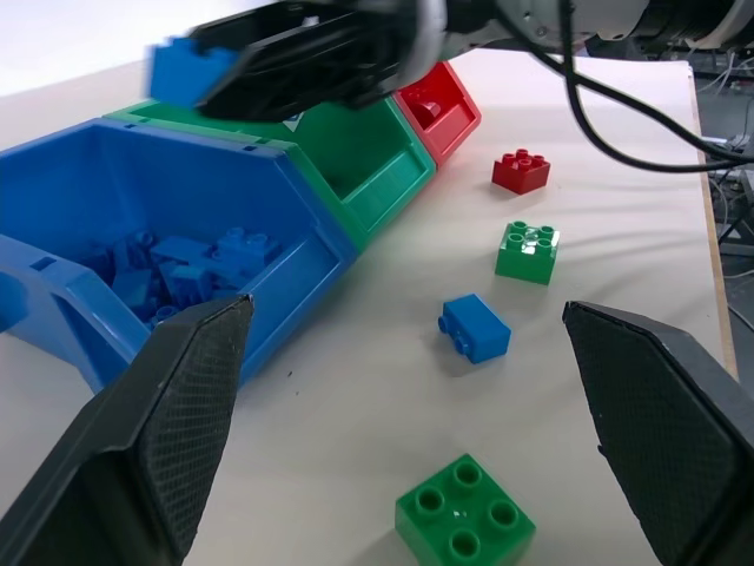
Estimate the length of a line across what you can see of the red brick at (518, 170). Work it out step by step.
Real span: about 4.4 cm
Edges: (496, 161), (547, 182)
Apparent span = sqrt((547 - 496)^2 + (182 - 161)^2) = 55 px
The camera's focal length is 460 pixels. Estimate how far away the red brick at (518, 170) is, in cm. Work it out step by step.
Depth = focal length * real span / apparent span = 460 * 4.4 / 55 = 36.8 cm
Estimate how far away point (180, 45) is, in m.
0.180
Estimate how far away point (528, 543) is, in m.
0.144
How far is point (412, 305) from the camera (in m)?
0.262
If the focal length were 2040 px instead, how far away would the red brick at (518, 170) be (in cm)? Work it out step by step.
Depth = focal length * real span / apparent span = 2040 * 4.4 / 55 = 163.2 cm
